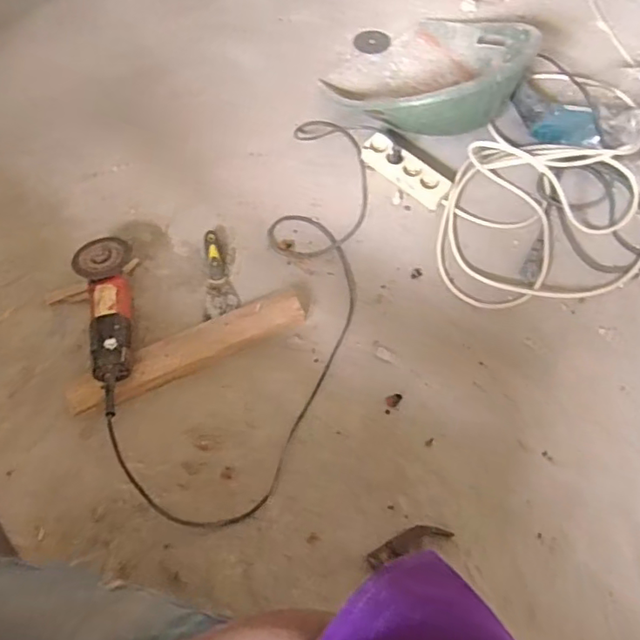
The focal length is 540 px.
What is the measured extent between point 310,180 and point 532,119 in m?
0.50

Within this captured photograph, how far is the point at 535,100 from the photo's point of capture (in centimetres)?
114.2

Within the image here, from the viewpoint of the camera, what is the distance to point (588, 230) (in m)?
1.09

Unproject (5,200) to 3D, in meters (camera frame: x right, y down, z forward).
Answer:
(-0.627, -0.240, 1.066)

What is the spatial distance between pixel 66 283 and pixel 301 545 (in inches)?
24.69

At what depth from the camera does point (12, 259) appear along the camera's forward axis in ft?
3.33

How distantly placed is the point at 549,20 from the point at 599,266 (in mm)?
715

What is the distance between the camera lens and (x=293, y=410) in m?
0.90

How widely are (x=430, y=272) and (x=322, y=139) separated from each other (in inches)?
14.78

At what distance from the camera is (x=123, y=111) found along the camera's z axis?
114.2 centimetres

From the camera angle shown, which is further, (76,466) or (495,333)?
(495,333)

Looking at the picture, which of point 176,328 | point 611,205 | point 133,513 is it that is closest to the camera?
point 133,513

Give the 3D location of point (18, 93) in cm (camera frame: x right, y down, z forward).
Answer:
(-65.0, -49.0, 114.6)

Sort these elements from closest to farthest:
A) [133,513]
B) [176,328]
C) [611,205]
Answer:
1. [133,513]
2. [176,328]
3. [611,205]

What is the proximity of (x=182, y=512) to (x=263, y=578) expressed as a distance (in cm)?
15.7

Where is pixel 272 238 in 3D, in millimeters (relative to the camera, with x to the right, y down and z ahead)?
(-93, -162, 1046)

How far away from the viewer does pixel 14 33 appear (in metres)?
1.24

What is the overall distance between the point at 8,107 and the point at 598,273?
126.5cm

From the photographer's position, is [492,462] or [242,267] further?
[242,267]

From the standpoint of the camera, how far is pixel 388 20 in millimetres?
1330

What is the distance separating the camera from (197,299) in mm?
977

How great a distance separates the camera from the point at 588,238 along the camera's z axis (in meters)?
1.08

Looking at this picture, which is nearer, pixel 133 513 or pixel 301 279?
pixel 133 513
